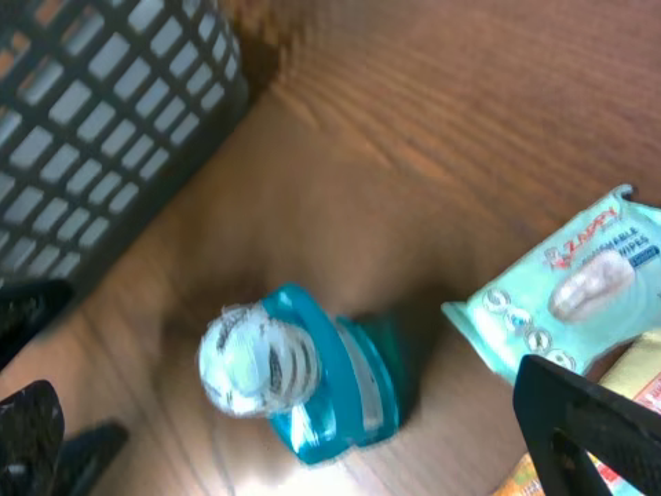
Distance from the jaw tips to the teal packet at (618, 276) along the approach axis, in inches? Format: JSON
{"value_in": 5.0}
right shift needed to reach the teal packet? Format: JSON
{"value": true}
